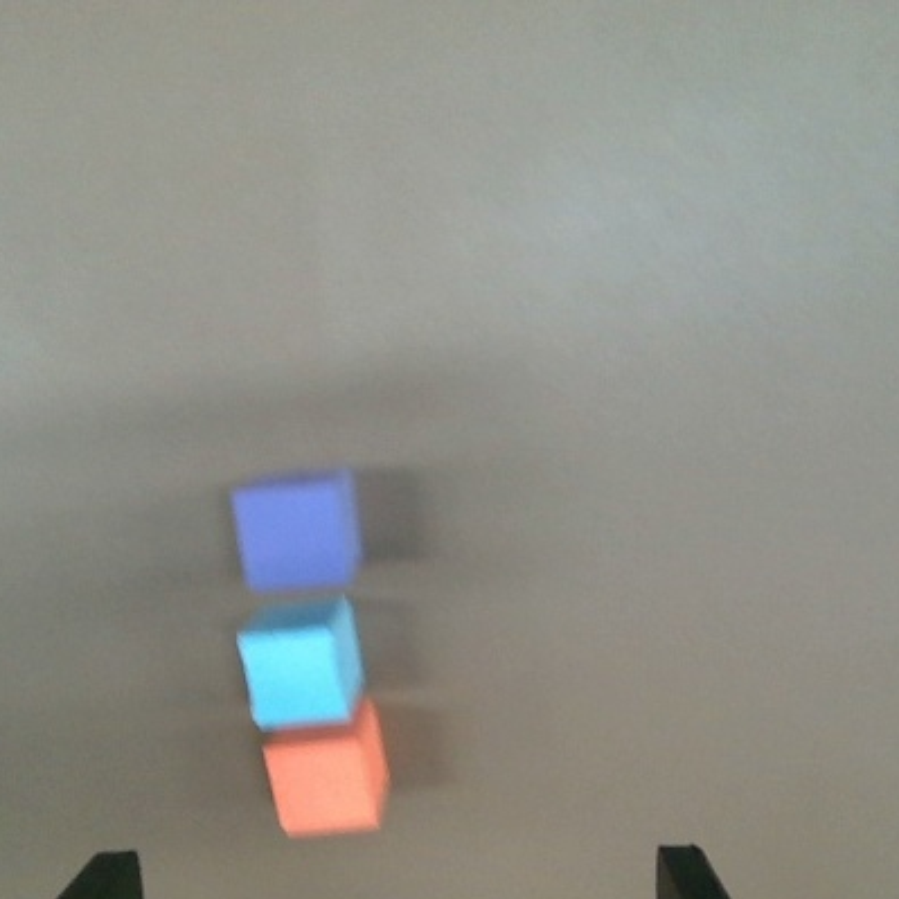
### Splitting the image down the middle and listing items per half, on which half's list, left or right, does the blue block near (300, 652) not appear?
right

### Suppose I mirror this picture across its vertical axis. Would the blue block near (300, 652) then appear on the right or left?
right

